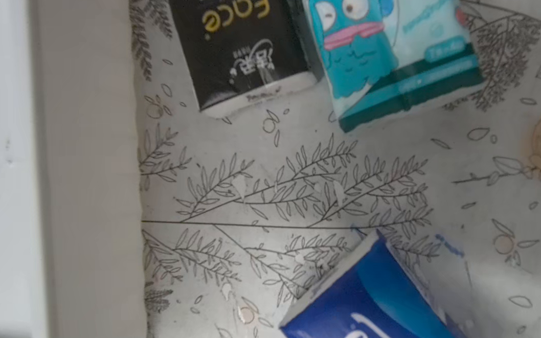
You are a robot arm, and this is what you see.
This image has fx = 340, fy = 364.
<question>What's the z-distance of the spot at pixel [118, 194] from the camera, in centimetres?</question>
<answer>I'd estimate 15.6 cm.</answer>
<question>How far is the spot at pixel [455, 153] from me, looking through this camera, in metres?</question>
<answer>About 0.134 m from the camera.</answer>
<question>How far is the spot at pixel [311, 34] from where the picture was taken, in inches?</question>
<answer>The camera is 5.4 in from the spot at pixel [311, 34].</answer>
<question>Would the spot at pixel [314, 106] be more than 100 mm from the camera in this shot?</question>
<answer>yep</answer>
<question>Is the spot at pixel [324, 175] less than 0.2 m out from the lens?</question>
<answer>yep</answer>
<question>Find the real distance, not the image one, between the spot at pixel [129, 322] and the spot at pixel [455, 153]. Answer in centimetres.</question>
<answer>15.7 cm</answer>
